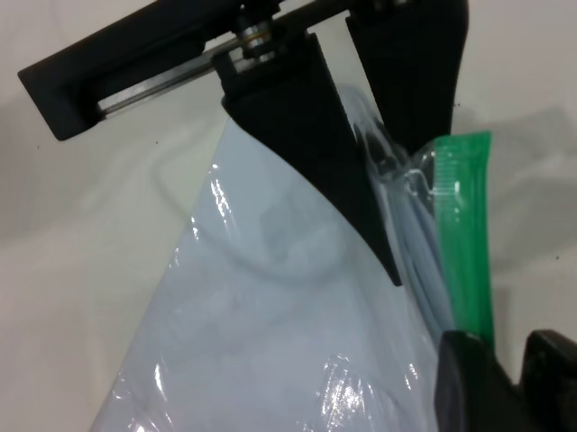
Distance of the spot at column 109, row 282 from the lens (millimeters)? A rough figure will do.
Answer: 318 millimetres.
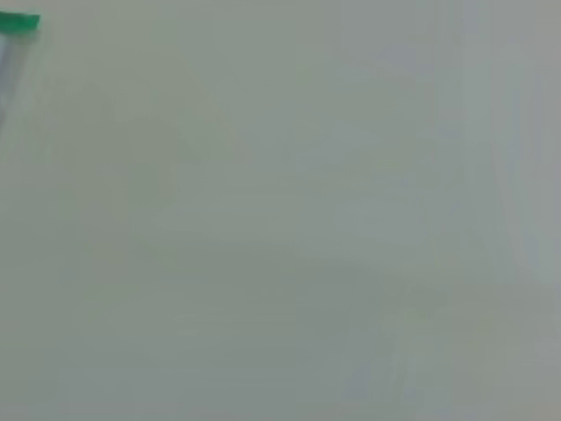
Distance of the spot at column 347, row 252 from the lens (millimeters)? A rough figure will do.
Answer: 561 millimetres.
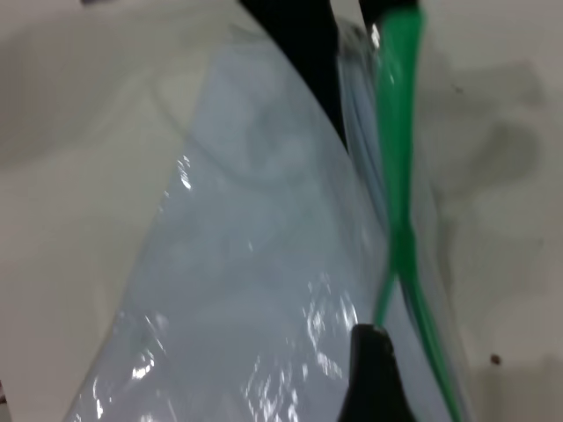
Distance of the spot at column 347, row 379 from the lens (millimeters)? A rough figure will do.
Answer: 260 millimetres.
